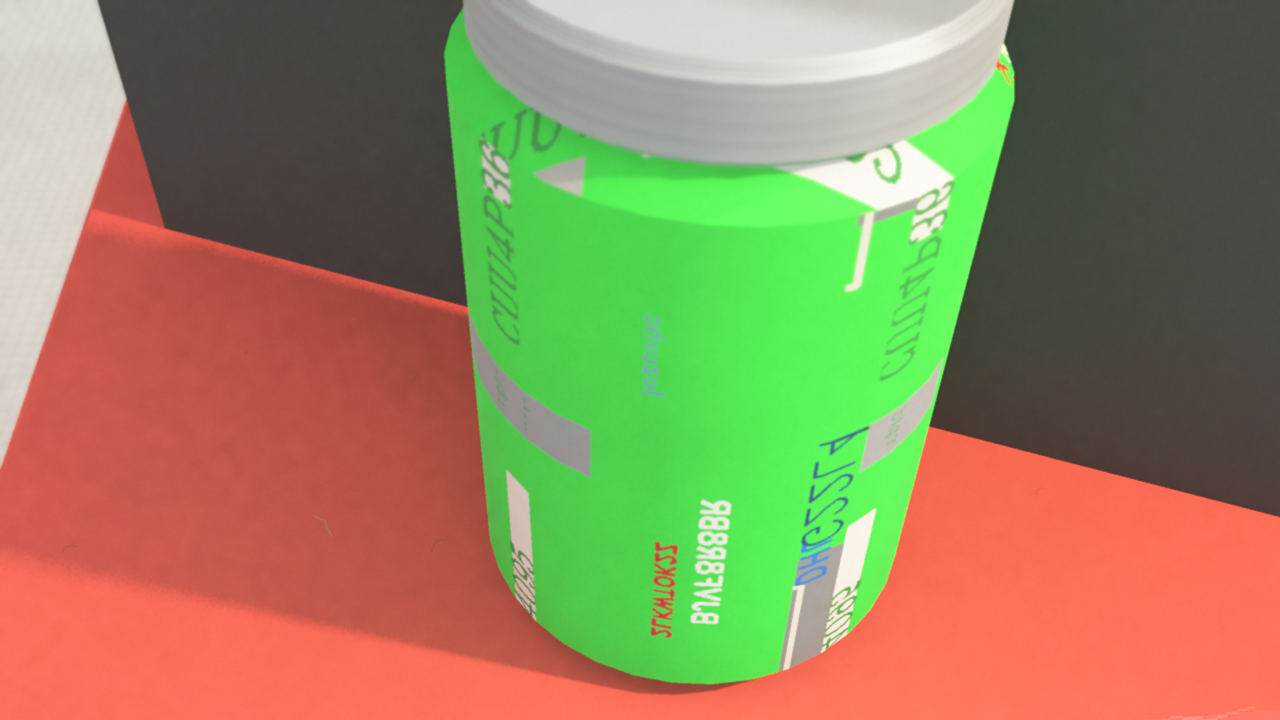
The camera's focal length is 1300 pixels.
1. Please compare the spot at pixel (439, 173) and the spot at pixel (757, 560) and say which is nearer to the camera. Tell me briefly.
The closer one is the spot at pixel (757, 560).
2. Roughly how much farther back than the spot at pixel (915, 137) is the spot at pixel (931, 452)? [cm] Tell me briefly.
Something like 11.5 cm.
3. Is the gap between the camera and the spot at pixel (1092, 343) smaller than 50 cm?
Yep
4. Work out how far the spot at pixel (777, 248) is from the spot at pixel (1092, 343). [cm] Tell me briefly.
~11.9 cm
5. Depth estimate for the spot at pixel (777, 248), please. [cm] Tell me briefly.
16.1 cm, roughly.
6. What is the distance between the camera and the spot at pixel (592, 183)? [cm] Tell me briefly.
Approximately 16.2 cm.
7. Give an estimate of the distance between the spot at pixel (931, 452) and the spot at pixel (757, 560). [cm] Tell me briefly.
Roughly 8.6 cm in a straight line.
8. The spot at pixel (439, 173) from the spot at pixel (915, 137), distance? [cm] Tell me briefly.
roughly 14.3 cm
